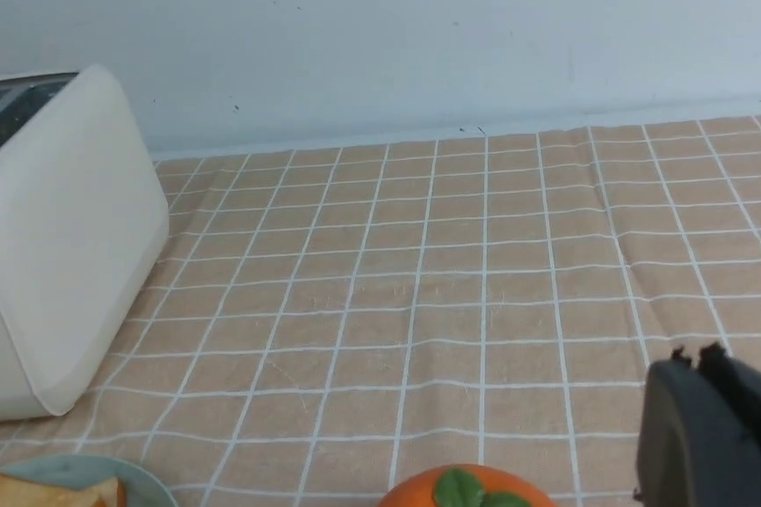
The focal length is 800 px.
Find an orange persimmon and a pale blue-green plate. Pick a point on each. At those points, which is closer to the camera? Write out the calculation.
Orange persimmon: pixel (465, 495), depth ≈ 33.0 cm
Pale blue-green plate: pixel (70, 471), depth ≈ 43.9 cm
Compare the depths: 33.0 < 43.9
Answer: orange persimmon
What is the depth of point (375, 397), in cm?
47.3
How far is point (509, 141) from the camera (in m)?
0.747
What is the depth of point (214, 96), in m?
0.818
